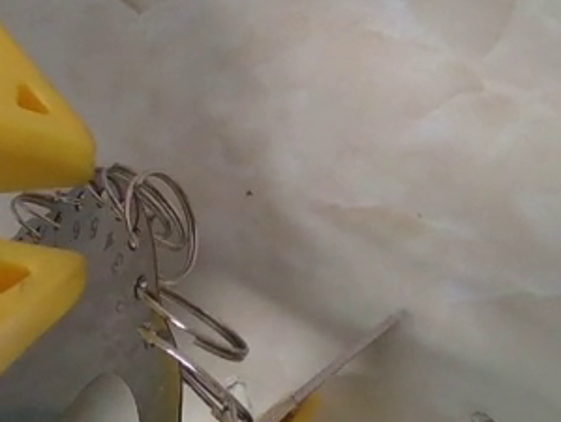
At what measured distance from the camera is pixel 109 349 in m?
0.152

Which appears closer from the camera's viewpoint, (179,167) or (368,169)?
(368,169)

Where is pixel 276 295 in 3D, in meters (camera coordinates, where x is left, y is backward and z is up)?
(0.001, -0.157, -0.018)

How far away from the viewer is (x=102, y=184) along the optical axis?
0.505 ft

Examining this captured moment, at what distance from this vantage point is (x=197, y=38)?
0.184m

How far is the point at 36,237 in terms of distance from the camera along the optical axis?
156 millimetres

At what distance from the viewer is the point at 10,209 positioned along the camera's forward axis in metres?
0.199

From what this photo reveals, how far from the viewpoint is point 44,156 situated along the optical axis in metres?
0.126

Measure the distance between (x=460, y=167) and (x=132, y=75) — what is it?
0.091 m

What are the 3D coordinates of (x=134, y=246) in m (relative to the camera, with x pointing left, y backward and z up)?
(0.030, -0.149, -0.007)

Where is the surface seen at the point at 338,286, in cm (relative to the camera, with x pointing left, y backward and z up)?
(-1.2, -15.2, -1.5)

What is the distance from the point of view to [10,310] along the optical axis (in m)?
0.105

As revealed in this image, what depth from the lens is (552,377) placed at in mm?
130

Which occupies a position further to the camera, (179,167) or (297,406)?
(179,167)

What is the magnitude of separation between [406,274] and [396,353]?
15 mm

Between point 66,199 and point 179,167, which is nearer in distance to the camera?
point 66,199

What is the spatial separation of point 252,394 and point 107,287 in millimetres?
37

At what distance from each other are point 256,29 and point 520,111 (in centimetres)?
6.6

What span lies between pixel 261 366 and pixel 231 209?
0.036 meters

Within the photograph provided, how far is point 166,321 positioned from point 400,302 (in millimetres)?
47

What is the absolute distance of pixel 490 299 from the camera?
13.8 cm
